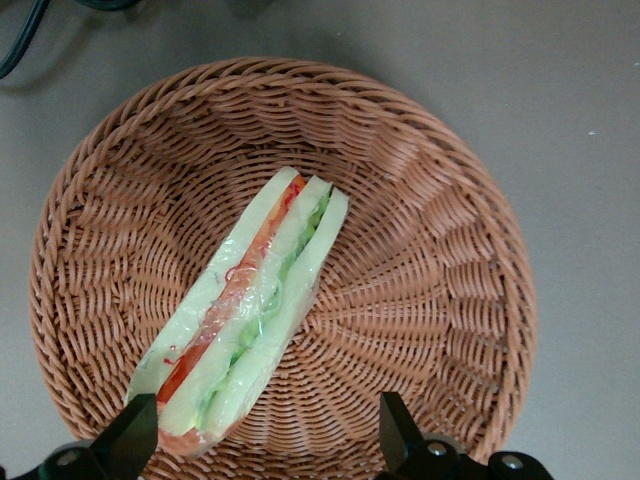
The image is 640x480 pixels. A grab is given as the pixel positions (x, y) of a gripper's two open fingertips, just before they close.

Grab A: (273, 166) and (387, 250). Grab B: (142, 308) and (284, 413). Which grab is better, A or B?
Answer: B

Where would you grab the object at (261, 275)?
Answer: [[192, 255], [318, 327]]

